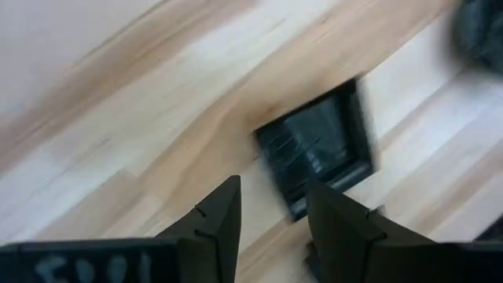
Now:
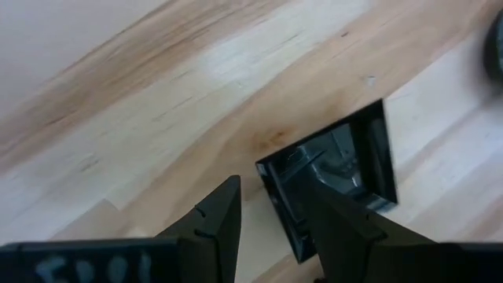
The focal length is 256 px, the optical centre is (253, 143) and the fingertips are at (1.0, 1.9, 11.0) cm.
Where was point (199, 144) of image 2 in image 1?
[199, 120]
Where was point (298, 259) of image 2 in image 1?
[290, 220]
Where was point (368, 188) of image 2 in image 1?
[351, 155]
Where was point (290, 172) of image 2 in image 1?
[280, 141]
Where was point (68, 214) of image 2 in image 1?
[88, 184]
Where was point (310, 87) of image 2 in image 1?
[295, 67]
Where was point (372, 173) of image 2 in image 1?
[356, 141]
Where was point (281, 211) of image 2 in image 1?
[274, 177]
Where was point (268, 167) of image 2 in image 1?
[261, 137]
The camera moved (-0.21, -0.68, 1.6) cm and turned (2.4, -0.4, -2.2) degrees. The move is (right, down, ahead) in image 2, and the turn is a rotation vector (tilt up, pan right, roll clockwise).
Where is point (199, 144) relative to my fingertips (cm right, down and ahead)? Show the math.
In image 1: (199, 120)
Lens distortion: small
Corrected for the turn = (199, 120) rotated by (-2.4, 0.4, 2.2) degrees = (202, 129)
Parallax in y = 129 - 144 = -15 px
Pixels from centre = 129 - 143 = -14 px
Depth = (focal length × move down - pixels from centre × move ahead) / parallax = (256 × (-0.68) - (-14) × 1.6) / (-15) = (-174.08 - (-22.4)) / (-15) = -151.68 / (-15) = 10.1 cm
Right of the camera = (x - centre x) × depth / focal length = (199 - 253) × 10.1 / 256 = -2.1 cm
Down from the camera = (y - centre y) × depth / focal length = (144 - 143) × 10.1 / 256 = 0.0 cm
Offset = (right, down, depth) - fingertips = (-2.1, 0.0, 10.1) - (1.0, 1.9, 11.0) = (-3.1, -1.9, -0.9) cm
If I closed now, would that point be between the fingertips? no
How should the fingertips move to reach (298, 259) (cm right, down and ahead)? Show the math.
In image 1: (290, 220)
Lens distortion: small
Corrected for the turn = (290, 220) rotated by (-2.4, 0.4, 2.2) degrees = (289, 233)
Parallax in y = 233 - 259 = -26 px
Pixels from centre = 233 - 143 = 90 px
Depth = (focal length × move down - pixels from centre × move ahead) / parallax = (256 × (-0.68) - 90 × 1.6) / (-26) = (-174.08 - 144) / (-26) = -318.08 / (-26) = 12.2 cm
Right of the camera = (x - centre x) × depth / focal length = (298 - 253) × 12.2 / 256 = 2.1 cm
Down from the camera = (y - centre y) × depth / focal length = (259 - 143) × 12.2 / 256 = 5.5 cm
Offset = (right, down, depth) - fingertips = (2.1, 5.5, 12.2) - (1.0, 1.9, 11.0) = (1.1, 3.6, 1.2) cm
If I closed now, would that point be between the fingertips? no
